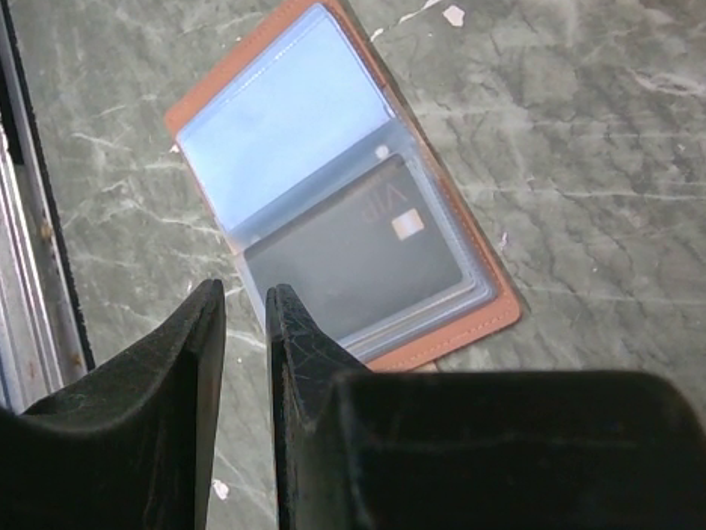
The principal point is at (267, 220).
[request] Estimate the dark grey credit card's position minus the fingertip point, component-wise along the camera axes x right, y down, z forward, in cm.
[reply] (4.2, -0.3, 8.5)
